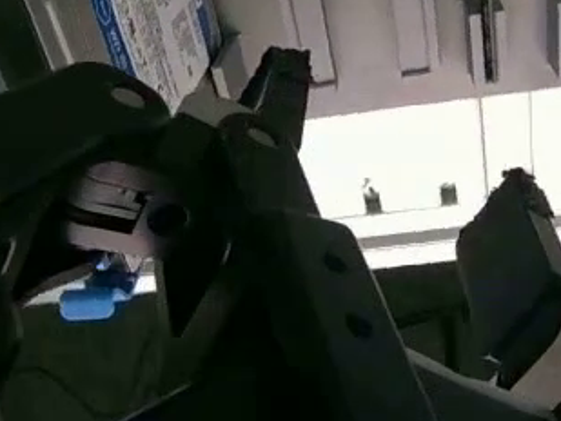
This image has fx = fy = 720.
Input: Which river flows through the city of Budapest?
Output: The Danube flows through Budapest.
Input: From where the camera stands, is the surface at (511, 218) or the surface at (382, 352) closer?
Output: The surface at (382, 352) is closer to the camera.
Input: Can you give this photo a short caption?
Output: Dark robot gripper by a bright surface
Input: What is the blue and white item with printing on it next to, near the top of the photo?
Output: It is next to a grey panel with raised ribs or slots.
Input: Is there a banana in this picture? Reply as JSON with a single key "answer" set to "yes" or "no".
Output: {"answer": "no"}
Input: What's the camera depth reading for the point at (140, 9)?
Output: Somewhere near 23.6 cm.
